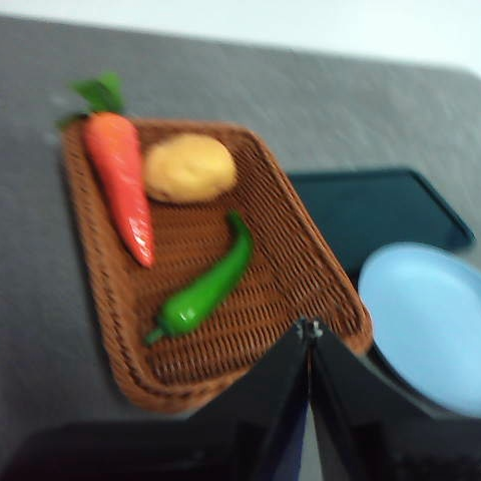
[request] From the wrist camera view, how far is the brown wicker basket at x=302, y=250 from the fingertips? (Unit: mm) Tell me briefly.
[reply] The brown wicker basket at x=302, y=250 is 290 millimeters away.
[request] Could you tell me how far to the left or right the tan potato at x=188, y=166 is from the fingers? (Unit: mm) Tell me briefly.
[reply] My estimate is 111 millimeters to the left.
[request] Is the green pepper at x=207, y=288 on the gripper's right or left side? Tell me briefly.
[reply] Hmm, left.
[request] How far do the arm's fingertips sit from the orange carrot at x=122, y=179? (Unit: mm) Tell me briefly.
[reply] roughly 310 millimeters
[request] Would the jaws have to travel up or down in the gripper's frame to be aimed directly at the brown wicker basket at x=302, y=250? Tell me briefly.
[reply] You'd move down.
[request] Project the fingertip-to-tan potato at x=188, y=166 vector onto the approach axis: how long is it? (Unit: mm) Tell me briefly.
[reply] I'd say 303 millimeters.
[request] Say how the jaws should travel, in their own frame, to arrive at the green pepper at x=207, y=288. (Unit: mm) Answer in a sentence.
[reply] It's 81 millimeters to the left, 91 millimeters down and 214 millimeters forward.
